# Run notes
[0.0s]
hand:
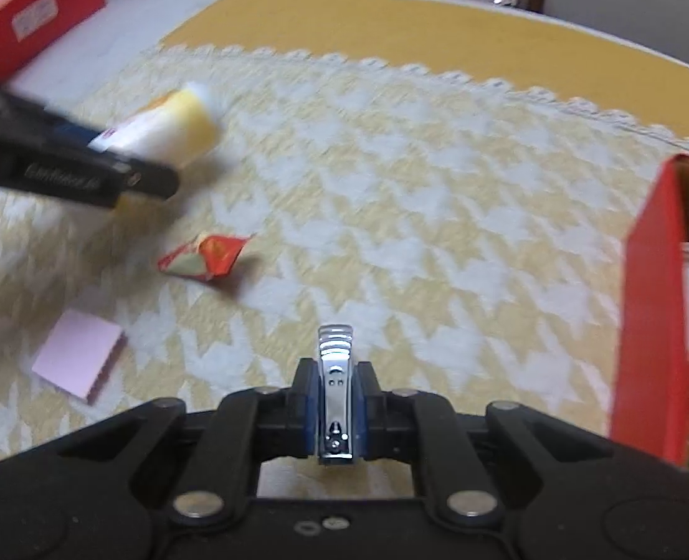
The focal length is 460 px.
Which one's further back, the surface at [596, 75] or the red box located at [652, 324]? The surface at [596, 75]
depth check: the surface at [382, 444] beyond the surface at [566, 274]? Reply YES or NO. NO
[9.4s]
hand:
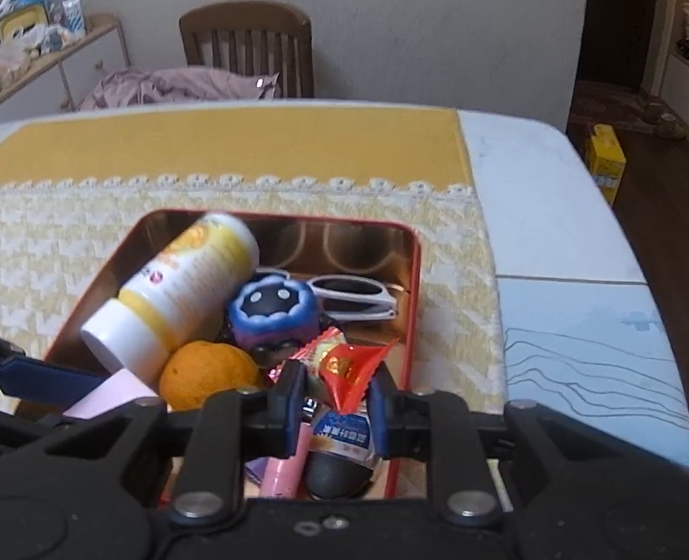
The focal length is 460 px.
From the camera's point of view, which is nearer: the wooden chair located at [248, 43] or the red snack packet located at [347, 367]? The red snack packet
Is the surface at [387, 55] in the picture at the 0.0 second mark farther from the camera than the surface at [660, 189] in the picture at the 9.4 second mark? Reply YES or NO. NO
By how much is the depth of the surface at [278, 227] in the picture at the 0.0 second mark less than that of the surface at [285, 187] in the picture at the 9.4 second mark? 15.4 cm
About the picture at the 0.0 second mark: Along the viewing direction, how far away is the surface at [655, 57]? 37.0 cm
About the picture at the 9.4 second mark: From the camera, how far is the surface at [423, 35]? 106.9 cm
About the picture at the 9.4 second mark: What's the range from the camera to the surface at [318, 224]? 28.2 cm
